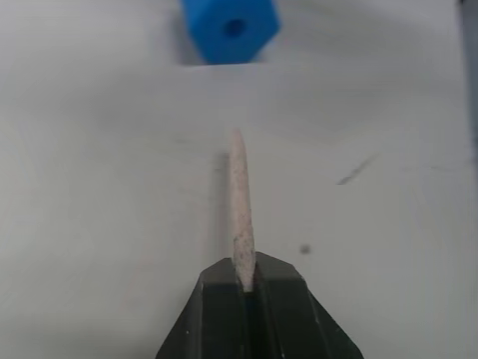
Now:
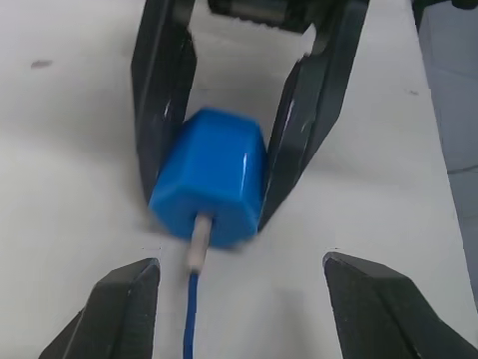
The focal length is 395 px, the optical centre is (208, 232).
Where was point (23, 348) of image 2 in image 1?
[65, 129]
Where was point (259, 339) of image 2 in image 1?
[273, 143]
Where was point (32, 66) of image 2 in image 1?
out of view
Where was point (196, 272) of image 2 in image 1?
moved
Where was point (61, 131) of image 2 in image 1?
out of view
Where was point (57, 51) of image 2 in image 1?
out of view
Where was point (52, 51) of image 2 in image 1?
out of view
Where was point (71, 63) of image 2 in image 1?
out of view
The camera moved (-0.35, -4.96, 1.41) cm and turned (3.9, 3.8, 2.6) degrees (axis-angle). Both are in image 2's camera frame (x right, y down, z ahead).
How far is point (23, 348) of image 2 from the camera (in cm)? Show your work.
Same point in image 1: (65, 129)
Lens distortion: small
Without the rotation = (65, 129) rotated by (-3.9, -3.8, -2.6) degrees = (33, 162)
Shift in y = 162 - 348 = -186 px
Pixels from centre = 162 - 232 = -70 px
Depth = (focal length × move down - pixels from centre × move ahead) / shift = (395 × (-4.96) - (-70) × 1.41) / (-186) = (-1959.2 - (-98.7)) / (-186) = -1860.5 / (-186) = 10.0 cm
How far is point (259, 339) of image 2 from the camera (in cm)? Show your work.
Same point in image 1: (273, 143)
Lens distortion: small
Without the rotation = (273, 143) rotated by (-3.9, -3.8, -2.6) degrees = (242, 169)
Shift in y = 169 - 339 = -170 px
Pixels from centre = 169 - 232 = -63 px
Depth = (focal length × move down - pixels from centre × move ahead) / shift = (395 × (-4.96) - (-63) × 1.41) / (-170) = (-1959.2 - (-88.83)) / (-170) = -1870.37 / (-170) = 11.0 cm
